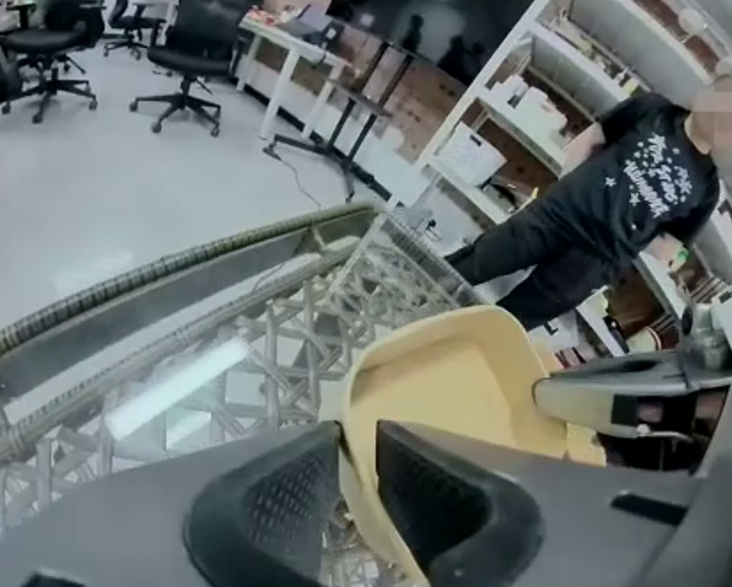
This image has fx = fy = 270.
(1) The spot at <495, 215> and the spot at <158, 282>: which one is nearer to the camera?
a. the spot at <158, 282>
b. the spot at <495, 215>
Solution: a. the spot at <158, 282>
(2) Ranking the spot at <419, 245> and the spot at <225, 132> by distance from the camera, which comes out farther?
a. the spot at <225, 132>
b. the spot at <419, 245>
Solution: a. the spot at <225, 132>
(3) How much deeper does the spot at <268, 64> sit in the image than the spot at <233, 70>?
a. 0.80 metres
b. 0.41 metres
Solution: a. 0.80 metres
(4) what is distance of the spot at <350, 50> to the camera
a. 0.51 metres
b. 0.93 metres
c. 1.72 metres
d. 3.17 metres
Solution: c. 1.72 metres
